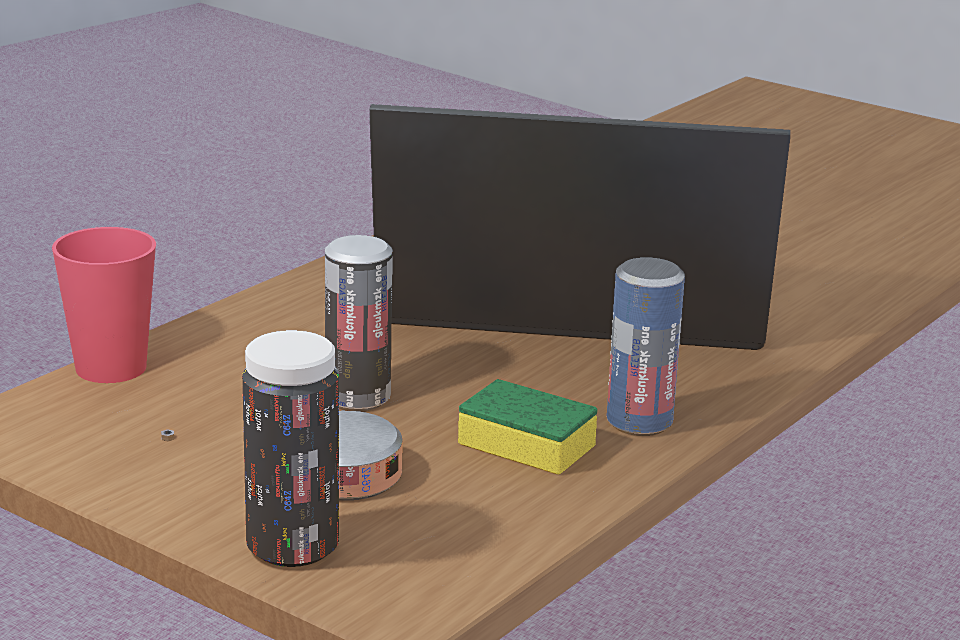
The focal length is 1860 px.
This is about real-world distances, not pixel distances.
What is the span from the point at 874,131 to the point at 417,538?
109.7cm

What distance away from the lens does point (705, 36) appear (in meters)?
4.147

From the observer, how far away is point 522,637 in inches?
93.69

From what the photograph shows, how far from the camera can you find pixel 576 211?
1.562m

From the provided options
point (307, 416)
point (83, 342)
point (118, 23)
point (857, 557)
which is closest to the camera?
point (307, 416)

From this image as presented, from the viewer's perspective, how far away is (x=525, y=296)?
63.80 inches

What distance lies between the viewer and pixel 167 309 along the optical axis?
329.4cm

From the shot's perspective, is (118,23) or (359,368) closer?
(359,368)

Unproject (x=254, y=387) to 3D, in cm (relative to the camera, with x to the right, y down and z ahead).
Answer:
(-14.8, 4.4, 122.6)

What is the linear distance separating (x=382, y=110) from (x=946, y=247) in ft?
2.147

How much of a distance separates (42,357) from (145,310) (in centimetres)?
164.3

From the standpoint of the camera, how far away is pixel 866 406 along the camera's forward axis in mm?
3022

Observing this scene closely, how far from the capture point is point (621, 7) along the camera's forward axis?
4279mm

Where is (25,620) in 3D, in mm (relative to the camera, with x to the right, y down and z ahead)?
(-581, 384, 2381)

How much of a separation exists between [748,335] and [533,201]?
0.227m

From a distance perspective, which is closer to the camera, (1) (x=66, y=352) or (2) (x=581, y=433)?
(2) (x=581, y=433)

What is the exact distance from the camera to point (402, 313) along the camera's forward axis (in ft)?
5.401
